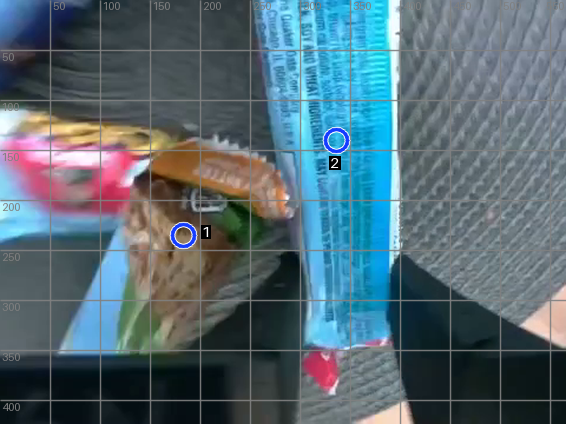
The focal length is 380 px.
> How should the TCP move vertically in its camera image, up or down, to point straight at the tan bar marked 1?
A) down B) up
B
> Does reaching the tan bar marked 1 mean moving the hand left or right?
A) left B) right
A
